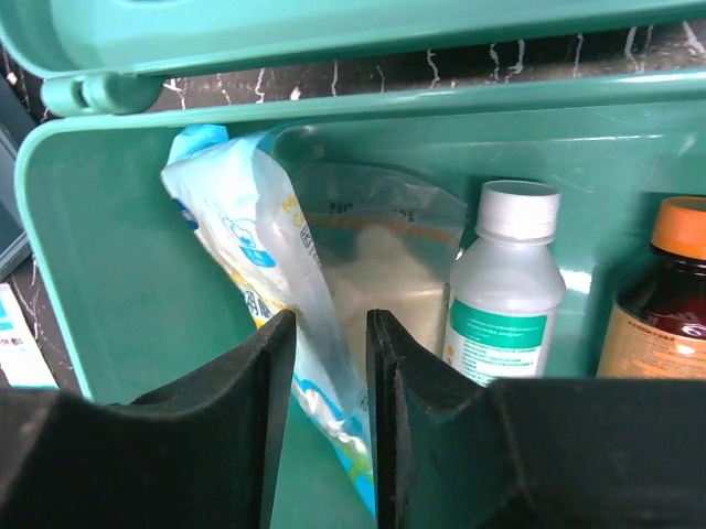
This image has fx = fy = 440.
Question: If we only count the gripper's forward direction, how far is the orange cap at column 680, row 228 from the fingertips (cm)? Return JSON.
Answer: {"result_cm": 2}

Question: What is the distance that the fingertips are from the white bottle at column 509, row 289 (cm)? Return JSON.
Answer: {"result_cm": 7}

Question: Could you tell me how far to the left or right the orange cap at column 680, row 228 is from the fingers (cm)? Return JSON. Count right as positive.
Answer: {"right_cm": 12}

